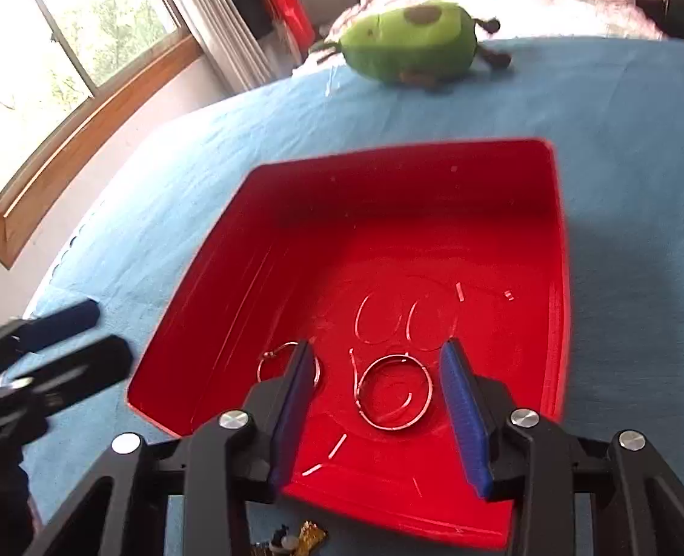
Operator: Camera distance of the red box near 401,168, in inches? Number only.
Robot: 11
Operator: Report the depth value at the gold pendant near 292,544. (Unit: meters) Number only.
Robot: 0.18
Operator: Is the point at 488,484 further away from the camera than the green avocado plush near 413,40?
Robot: no
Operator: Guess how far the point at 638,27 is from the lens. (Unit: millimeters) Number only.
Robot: 889
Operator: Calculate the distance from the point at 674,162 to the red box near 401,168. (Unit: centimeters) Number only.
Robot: 25
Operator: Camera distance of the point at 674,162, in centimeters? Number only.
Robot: 21
